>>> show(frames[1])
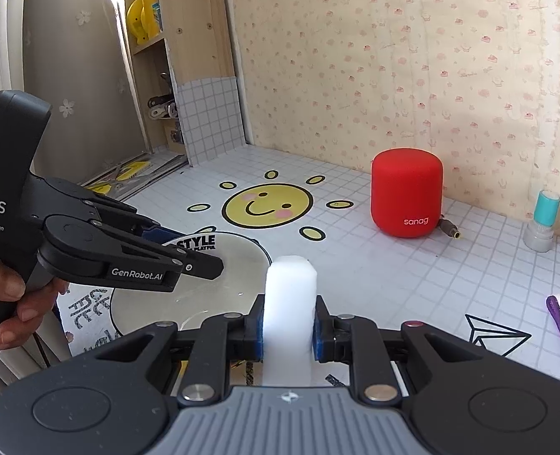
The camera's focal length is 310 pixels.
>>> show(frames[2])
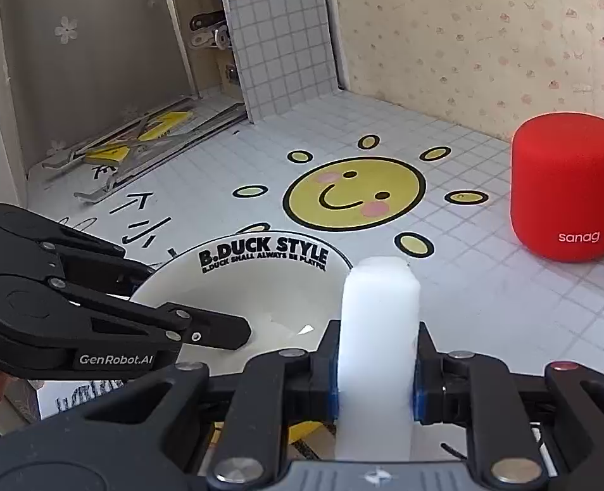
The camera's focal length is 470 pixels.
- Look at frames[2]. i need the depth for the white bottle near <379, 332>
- 10.3 cm.
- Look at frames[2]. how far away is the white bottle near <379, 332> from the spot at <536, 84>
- 35.3 cm.
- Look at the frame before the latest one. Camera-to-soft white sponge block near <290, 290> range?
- 10.6 cm.
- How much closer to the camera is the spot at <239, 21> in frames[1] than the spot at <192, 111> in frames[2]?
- 18.4 cm.
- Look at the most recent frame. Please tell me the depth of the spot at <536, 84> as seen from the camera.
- 35.8 cm.
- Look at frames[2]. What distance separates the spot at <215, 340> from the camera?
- 23.5 cm.
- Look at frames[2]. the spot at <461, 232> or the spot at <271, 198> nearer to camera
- The spot at <461, 232>.
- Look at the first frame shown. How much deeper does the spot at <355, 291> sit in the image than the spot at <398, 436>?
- 22.1 cm.
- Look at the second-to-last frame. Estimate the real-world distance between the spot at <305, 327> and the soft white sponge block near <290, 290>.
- 1.4 cm.
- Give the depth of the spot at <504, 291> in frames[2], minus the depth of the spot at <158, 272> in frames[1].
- 9.9 cm.
